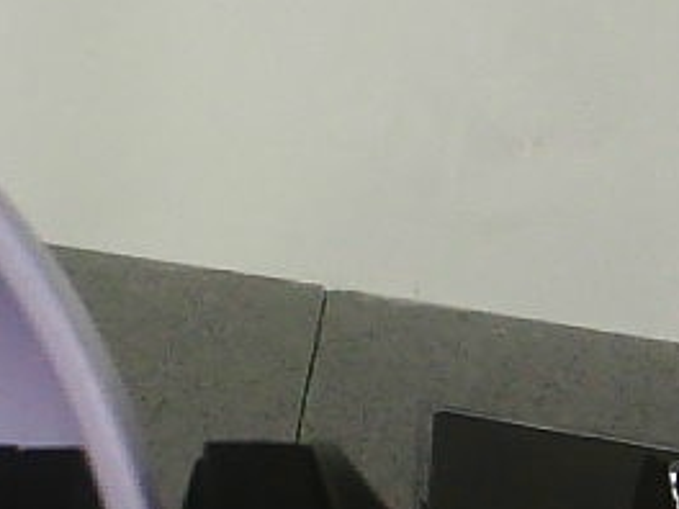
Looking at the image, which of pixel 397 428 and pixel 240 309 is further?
pixel 240 309

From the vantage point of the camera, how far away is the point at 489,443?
608 mm

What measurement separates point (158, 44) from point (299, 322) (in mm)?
166

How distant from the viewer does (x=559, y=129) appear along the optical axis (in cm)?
67.0

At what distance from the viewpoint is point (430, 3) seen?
64.4 centimetres

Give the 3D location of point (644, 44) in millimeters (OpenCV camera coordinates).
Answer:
(147, -103, 646)

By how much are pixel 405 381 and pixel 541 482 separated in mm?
90

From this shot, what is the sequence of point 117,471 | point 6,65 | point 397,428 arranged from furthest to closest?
point 6,65 → point 397,428 → point 117,471

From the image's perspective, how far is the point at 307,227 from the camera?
707mm

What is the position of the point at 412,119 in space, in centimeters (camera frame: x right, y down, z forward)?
(3.8, -7.0, 67.4)

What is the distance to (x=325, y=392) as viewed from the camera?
633 mm

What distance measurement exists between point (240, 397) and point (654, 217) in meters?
0.236

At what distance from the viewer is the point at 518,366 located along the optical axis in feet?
2.220

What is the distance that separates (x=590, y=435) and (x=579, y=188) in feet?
0.434

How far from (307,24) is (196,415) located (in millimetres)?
207

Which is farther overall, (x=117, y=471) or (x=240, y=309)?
(x=240, y=309)

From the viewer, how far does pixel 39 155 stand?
700mm

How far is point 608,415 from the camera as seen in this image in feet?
2.122

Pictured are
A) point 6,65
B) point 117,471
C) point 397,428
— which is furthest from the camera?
point 6,65

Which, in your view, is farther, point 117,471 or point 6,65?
point 6,65

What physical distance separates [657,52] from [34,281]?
0.585 metres

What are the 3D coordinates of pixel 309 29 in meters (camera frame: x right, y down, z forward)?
(-0.014, -0.116, 0.655)

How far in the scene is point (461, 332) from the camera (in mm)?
697
